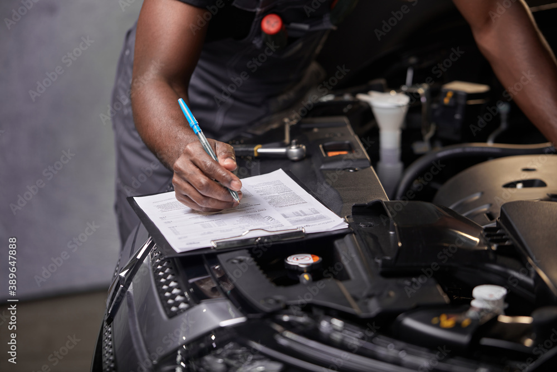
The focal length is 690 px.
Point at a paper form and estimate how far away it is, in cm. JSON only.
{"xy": [250, 213], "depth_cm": 90.7}
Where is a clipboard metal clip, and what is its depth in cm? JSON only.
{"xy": [258, 238], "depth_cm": 82.6}
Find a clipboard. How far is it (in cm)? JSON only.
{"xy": [234, 238], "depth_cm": 83.2}
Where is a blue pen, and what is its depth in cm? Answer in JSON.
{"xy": [202, 138], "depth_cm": 93.8}
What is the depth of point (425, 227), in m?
0.804
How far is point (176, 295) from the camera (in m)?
0.786
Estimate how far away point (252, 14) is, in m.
1.180
